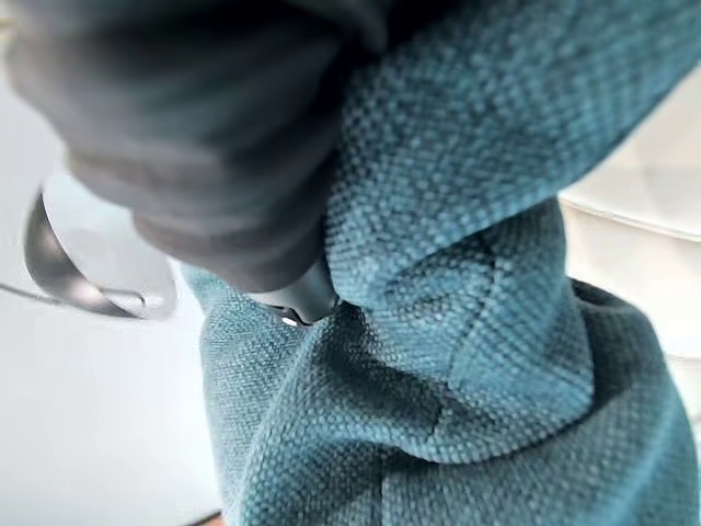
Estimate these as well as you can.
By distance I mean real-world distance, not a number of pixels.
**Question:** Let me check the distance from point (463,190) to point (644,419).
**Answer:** 61 millimeters.

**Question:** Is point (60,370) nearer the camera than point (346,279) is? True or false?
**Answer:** False.

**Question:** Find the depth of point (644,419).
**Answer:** 71 millimeters.

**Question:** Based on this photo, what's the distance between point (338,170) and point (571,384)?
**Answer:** 62 millimeters.

